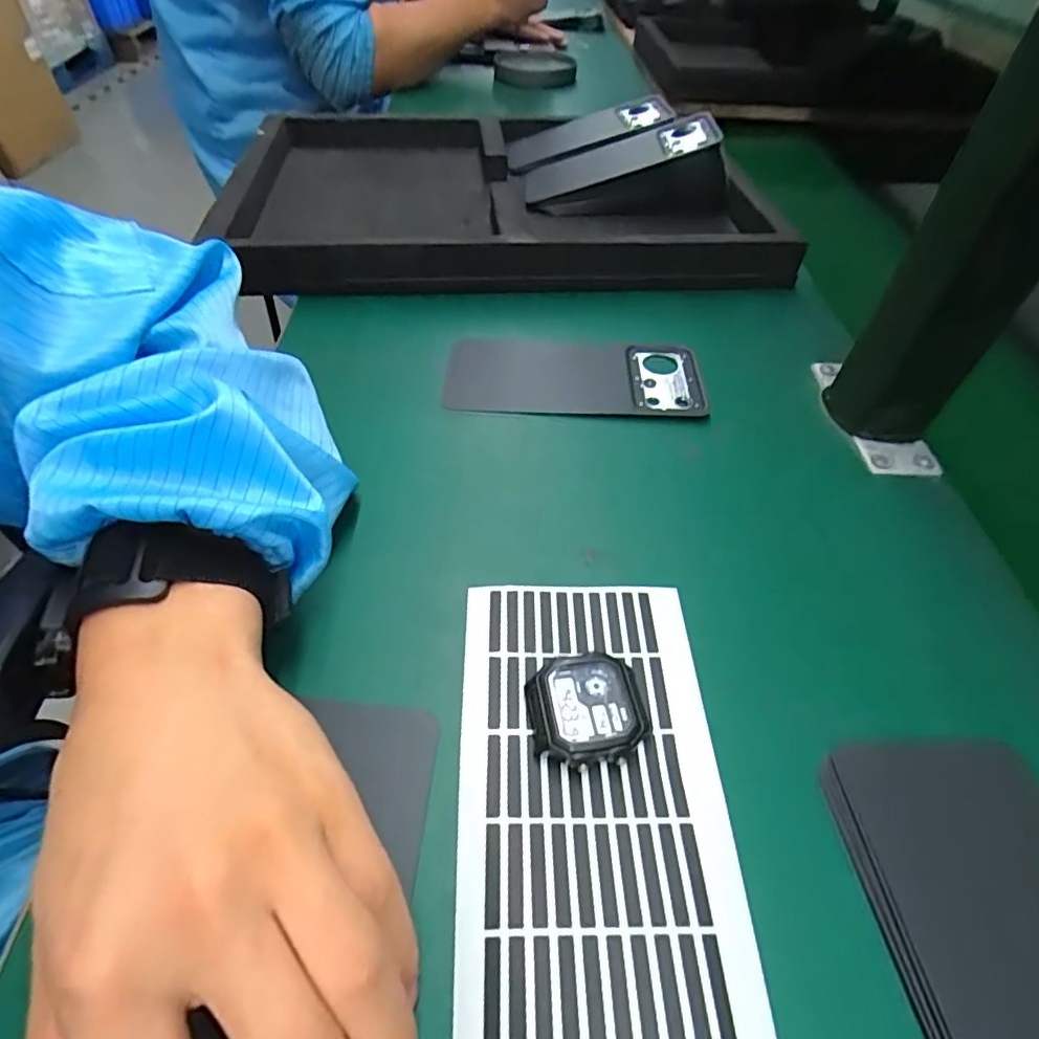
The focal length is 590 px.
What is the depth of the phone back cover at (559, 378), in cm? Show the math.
Opposite edges: (445, 373), (702, 385)
Actual size ≈ 16.1 cm
Size in pixels = √((702 - 445)² + (385 - 373)²) = 257 px
Depth = focal length · actual size / size in pixels = 590 · 16.1 / 257 = 37.0 cm
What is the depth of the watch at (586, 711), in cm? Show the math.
Opposite edges: (526, 712), (647, 712)
Actual size ≈ 4.6 cm
Size in pixels = 647 - 526 = 121 px
Depth = focal length · actual size / size in pixels = 590 · 4.6 / 121 = 22.4 cm
